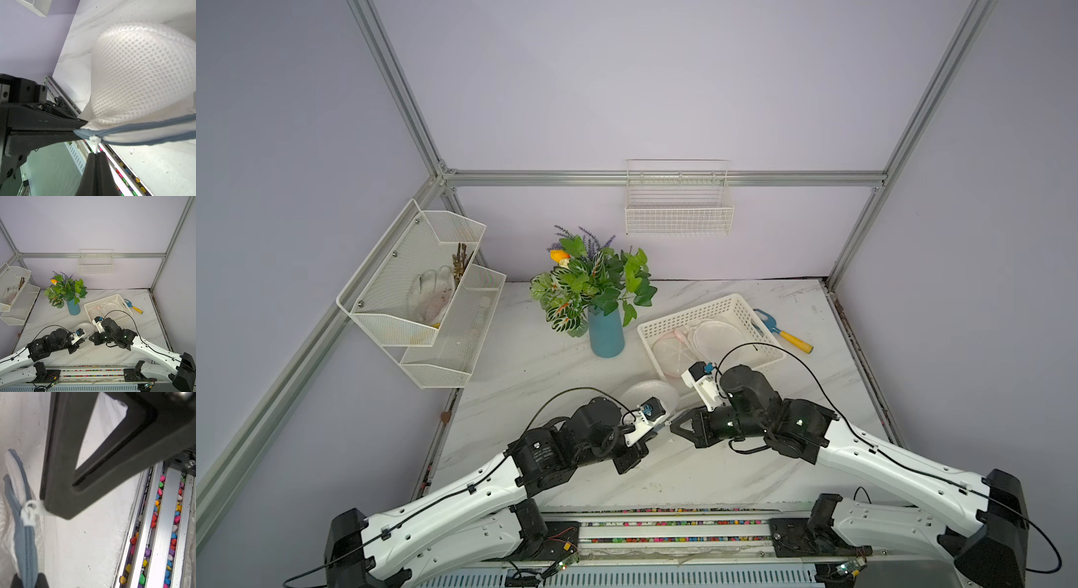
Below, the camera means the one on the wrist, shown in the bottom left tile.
Q: Identify the one closer to the camera: the worktop seen at (71, 546) or the point at (47, 457).
A: the point at (47, 457)
Q: Which one is more distant from the lens: the point at (14, 460) or the point at (192, 533)?
A: the point at (192, 533)
Q: Along the viewing direction, how far away is the point at (26, 515)? Report lengths in centimeters. Round it.
A: roughly 8 centimetres
Q: What's the 3D distance the point at (26, 515) to the point at (174, 565)? Report lengths in centimeters. Round it.
A: roughly 28 centimetres
